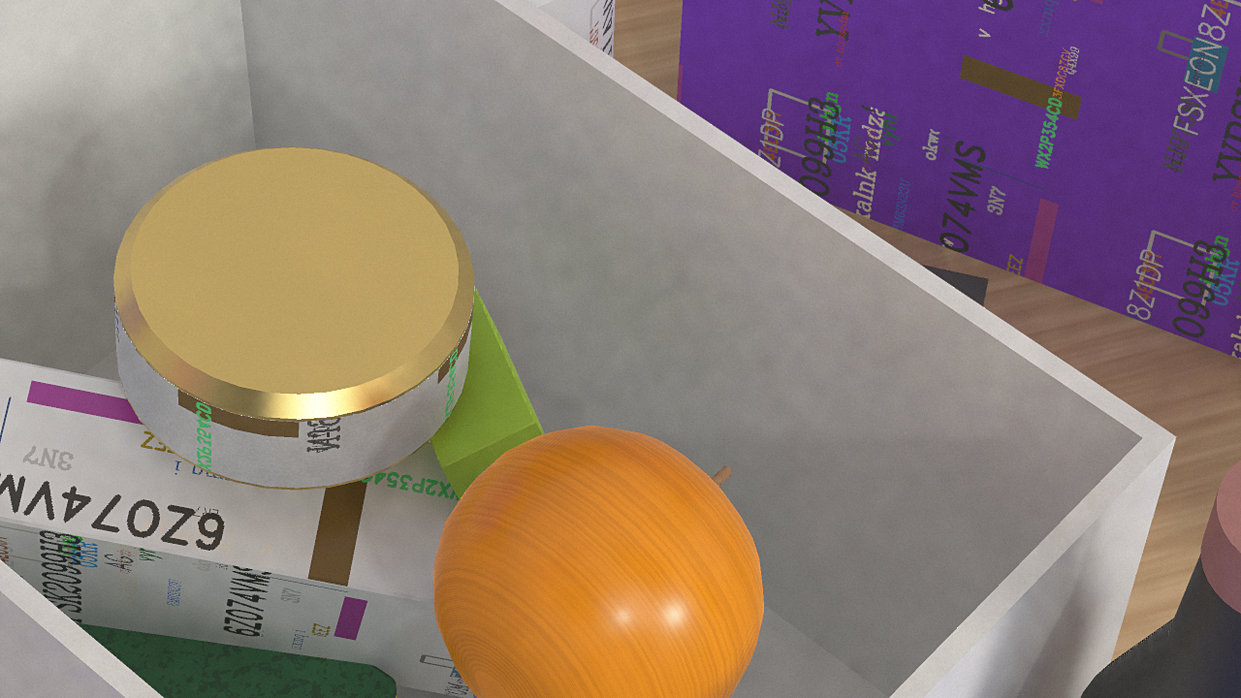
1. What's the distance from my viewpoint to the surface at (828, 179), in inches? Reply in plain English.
36 in.
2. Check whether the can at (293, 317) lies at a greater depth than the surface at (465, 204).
No.
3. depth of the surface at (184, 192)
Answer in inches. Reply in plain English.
29 in from the camera.
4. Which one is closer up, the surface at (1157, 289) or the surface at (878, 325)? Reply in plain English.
The surface at (878, 325) is in front.
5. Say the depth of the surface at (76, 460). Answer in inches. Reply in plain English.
The depth is 29 in.
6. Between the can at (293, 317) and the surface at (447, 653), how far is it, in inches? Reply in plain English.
approx 4 in
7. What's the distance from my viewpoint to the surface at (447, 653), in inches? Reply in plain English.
The surface at (447, 653) sits about 30 in away.
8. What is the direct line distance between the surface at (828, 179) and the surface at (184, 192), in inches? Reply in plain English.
I'd say 10 in.
